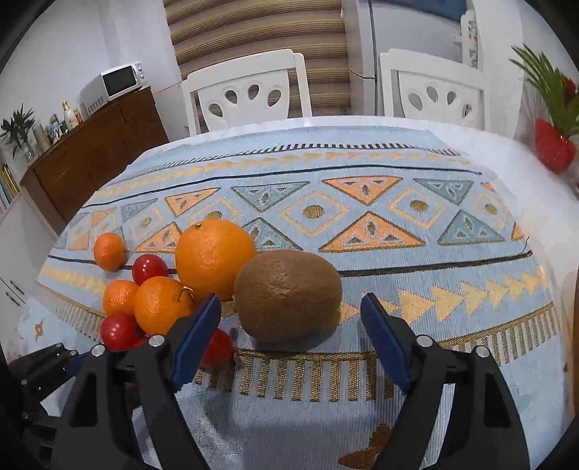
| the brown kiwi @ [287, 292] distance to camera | 0.101 m |
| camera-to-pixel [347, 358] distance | 0.115 m |
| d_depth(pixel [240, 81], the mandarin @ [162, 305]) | 0.385 m |
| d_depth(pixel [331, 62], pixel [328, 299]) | 1.083 m |
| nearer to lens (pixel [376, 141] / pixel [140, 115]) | pixel [376, 141] |
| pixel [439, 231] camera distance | 0.162 m |
